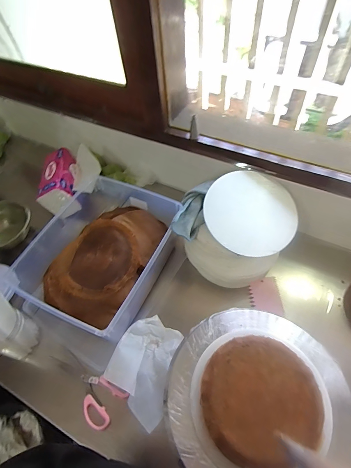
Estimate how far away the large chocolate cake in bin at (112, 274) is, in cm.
68.4
